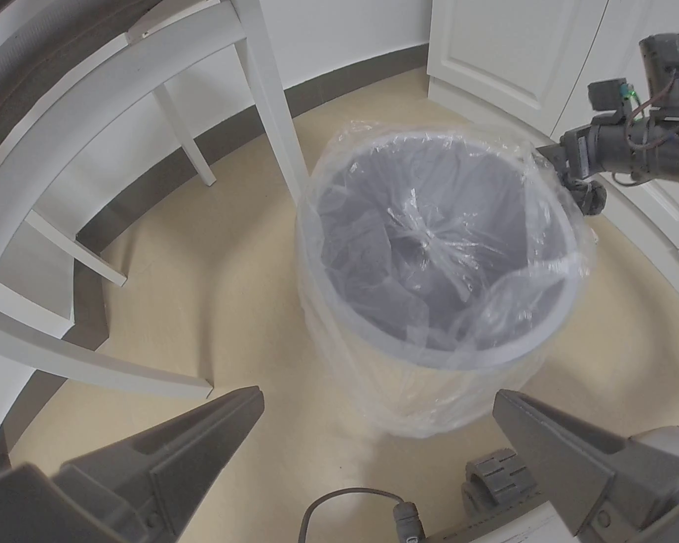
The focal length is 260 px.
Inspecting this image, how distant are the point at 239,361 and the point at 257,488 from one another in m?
0.203

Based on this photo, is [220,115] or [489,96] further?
[220,115]

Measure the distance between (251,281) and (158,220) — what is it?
1.202 ft

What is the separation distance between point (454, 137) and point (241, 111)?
615 millimetres

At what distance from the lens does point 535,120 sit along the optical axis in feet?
1.400

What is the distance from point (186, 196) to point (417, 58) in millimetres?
932

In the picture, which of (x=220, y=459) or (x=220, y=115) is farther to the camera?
(x=220, y=115)

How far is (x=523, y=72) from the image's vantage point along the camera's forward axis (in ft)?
1.229

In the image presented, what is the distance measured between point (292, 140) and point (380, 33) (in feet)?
2.334

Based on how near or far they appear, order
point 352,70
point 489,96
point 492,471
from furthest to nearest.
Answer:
point 352,70 > point 489,96 > point 492,471

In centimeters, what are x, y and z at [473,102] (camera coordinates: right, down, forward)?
(35.0, -46.2, 54.8)

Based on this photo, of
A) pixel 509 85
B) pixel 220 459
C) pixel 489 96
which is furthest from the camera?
pixel 489 96

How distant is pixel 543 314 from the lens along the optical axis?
14.8cm

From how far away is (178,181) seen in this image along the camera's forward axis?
0.623 meters

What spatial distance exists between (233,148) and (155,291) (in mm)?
431

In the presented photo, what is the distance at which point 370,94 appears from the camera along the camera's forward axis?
2.367ft

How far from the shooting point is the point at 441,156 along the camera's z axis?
23.0cm

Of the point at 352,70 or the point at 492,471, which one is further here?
the point at 352,70

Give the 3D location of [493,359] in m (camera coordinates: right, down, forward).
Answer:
(0.094, 0.055, 0.136)

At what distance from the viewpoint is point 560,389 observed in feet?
0.963

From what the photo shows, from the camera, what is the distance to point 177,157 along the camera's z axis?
0.579 m

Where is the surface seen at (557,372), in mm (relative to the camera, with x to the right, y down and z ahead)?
(349, 169, 306)

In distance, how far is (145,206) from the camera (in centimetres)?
60.6
